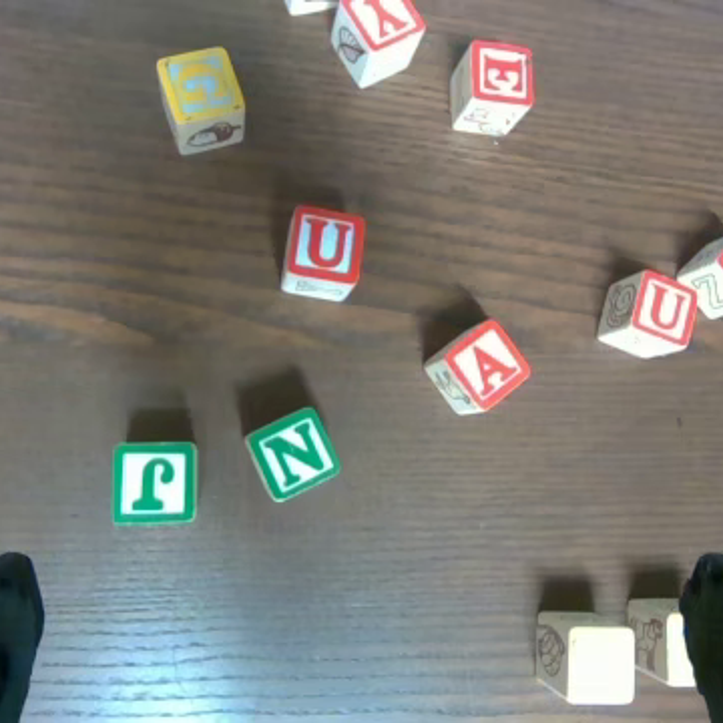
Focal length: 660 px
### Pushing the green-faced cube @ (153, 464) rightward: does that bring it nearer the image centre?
yes

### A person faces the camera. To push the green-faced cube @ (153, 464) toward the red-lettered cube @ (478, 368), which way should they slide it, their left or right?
left

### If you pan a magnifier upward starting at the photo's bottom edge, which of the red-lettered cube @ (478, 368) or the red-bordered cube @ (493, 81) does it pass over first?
the red-lettered cube

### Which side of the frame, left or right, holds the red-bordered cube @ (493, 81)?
right

